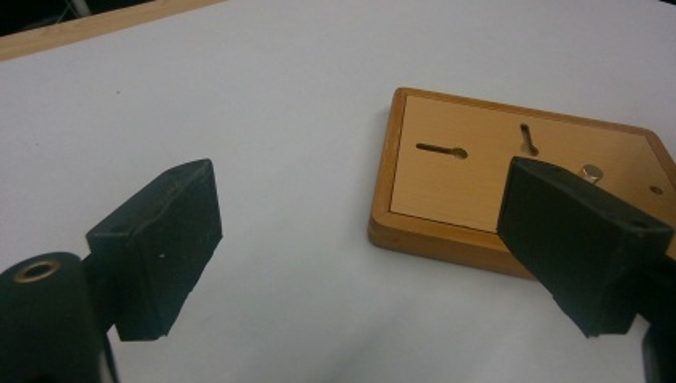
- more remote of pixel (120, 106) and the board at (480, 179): Pixel (120, 106).
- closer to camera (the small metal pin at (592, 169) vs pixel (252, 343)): Pixel (252, 343).
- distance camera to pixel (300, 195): 20.8 cm.
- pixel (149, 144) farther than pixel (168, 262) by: 15.9 cm.
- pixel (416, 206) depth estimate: 18.0 cm.
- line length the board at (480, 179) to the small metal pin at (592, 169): 7.0 cm.
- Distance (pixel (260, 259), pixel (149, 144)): 12.1 cm.
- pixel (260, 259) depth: 17.9 cm.
